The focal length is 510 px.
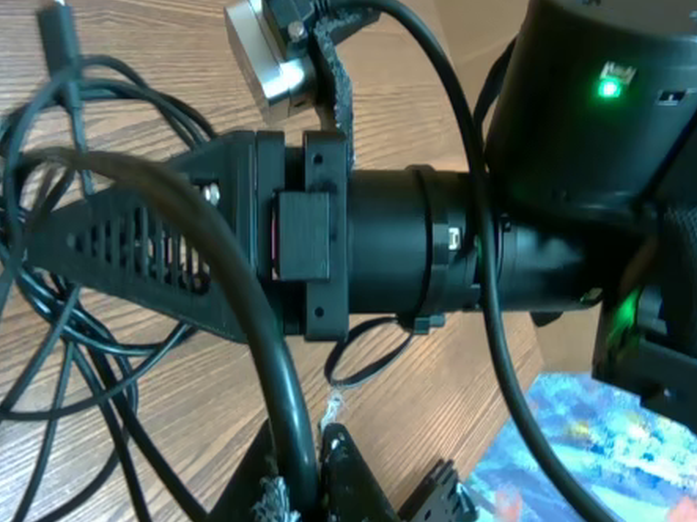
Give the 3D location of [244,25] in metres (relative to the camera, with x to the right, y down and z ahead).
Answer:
(-0.037, -0.084, 0.181)

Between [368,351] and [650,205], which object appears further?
[368,351]

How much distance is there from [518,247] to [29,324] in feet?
1.05

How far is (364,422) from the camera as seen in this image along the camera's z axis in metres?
0.57

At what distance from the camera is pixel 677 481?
938 millimetres

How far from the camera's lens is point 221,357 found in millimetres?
447

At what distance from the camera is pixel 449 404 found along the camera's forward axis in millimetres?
715

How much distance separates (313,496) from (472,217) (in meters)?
0.13

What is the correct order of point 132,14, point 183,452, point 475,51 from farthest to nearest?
1. point 475,51
2. point 132,14
3. point 183,452

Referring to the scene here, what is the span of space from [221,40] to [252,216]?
43.1 centimetres

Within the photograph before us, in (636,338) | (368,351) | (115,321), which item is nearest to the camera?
(636,338)

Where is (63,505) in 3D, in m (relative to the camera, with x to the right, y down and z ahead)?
(-0.193, 0.166, 0.331)

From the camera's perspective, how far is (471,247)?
180mm

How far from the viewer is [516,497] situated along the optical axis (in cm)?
115.0

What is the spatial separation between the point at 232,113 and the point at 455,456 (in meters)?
0.53

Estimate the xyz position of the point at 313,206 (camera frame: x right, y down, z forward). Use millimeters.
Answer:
(-10, -16, 149)

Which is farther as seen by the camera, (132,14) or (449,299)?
(132,14)

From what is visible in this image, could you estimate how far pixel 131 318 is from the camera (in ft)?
1.28

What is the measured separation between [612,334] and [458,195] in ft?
0.23

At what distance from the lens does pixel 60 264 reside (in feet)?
0.53

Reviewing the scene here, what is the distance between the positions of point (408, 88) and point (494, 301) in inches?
26.23

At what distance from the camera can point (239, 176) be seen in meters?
0.15
